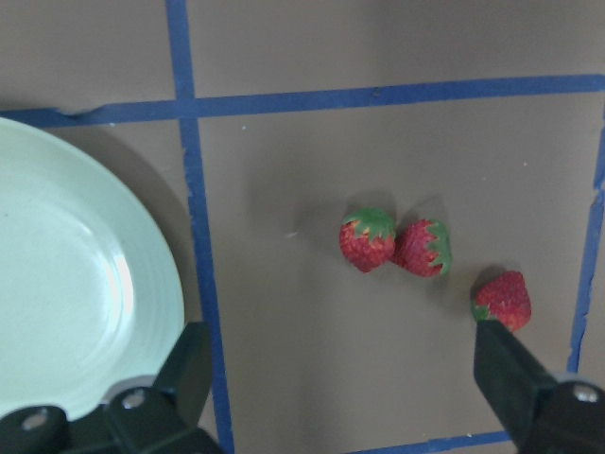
The Euclidean distance from the gripper fingertips to the small red strawberry seen at x=369, y=229 is 8 centimeters.
